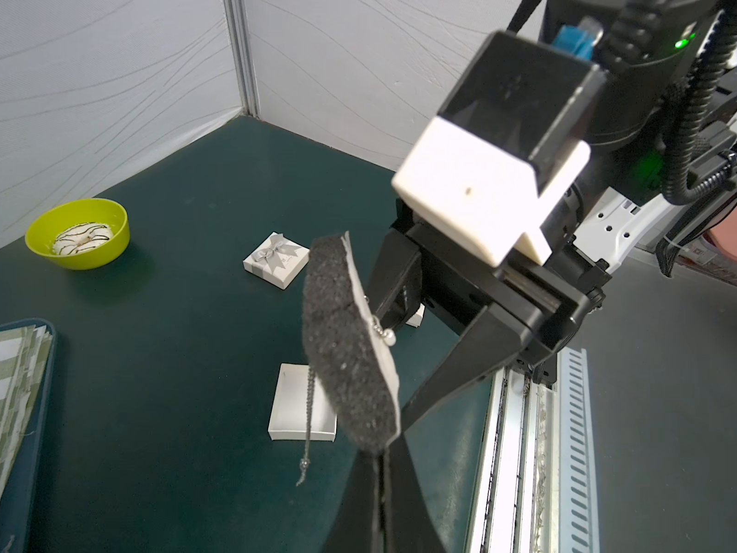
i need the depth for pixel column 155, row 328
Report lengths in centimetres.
42.7 centimetres.
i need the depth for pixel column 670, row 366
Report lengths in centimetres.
46.6 centimetres.
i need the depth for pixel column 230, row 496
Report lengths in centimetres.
32.6 centimetres.
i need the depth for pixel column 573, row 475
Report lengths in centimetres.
36.4 centimetres.
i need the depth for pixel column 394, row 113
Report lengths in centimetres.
68.6 centimetres.
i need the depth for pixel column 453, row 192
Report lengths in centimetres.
7.8 centimetres.
